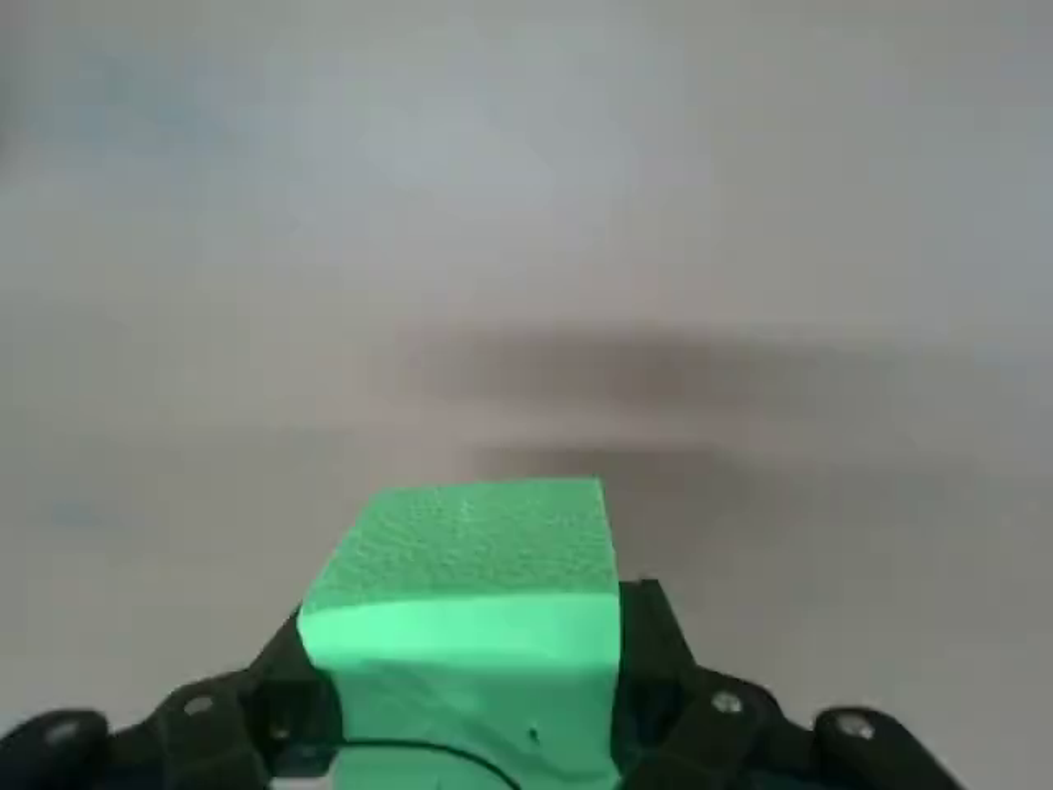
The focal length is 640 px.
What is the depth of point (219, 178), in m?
0.261
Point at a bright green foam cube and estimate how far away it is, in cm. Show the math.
Position in the image: (463, 616)
Edge pixels: (301, 634), (619, 634)
Size in the image = 619 - 301 = 318 px
True size ≈ 5.4 cm
Depth = focal length * true size / size in the image = 640 * 5.4 / 318 = 10.9 cm
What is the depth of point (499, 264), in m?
0.262
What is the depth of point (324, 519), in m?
0.293
